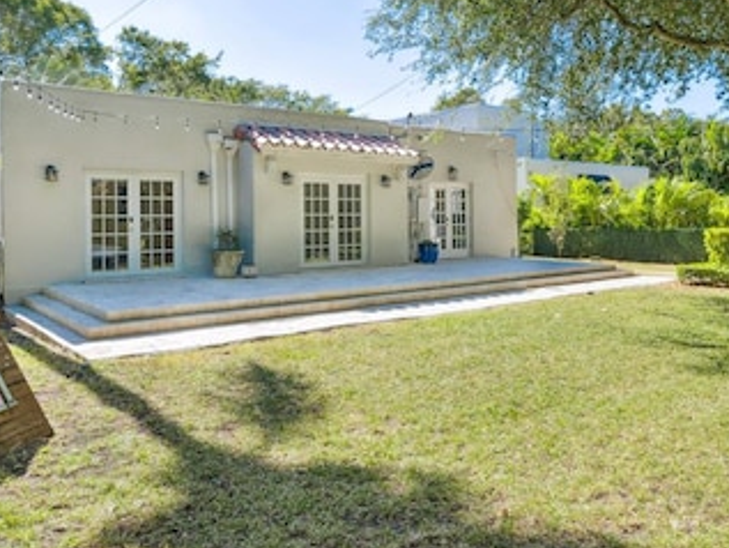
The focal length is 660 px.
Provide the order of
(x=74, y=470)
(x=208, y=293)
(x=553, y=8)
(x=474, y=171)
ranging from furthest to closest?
(x=474, y=171), (x=208, y=293), (x=553, y=8), (x=74, y=470)

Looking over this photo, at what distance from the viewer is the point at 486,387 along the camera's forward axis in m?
6.85

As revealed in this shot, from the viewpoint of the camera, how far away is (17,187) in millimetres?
12649

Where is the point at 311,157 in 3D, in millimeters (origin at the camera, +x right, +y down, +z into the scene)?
(-1186, -2758, 15494)

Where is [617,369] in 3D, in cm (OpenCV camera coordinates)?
(293, 109, 742)

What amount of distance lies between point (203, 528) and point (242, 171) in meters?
11.6

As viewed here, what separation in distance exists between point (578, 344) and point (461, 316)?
2679 mm

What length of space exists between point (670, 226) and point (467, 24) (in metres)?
14.6

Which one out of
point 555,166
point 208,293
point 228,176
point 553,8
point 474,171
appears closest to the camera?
point 553,8

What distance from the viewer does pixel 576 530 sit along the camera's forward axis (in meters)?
3.84

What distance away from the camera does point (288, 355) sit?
8.57 metres

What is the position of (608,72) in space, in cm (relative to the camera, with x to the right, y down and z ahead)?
(439, -361, 1127)

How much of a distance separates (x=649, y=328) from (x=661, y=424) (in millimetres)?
4710

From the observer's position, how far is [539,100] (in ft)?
37.7

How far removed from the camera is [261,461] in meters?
5.16

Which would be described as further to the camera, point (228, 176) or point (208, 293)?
point (228, 176)

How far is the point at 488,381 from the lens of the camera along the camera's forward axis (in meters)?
7.10

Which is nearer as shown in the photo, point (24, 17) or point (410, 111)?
point (410, 111)

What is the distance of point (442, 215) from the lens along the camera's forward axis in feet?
61.3

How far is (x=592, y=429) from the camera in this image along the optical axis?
5513mm

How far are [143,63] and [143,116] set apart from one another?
79.2ft

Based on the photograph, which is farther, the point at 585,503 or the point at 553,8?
the point at 553,8

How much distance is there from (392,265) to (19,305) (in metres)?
8.40
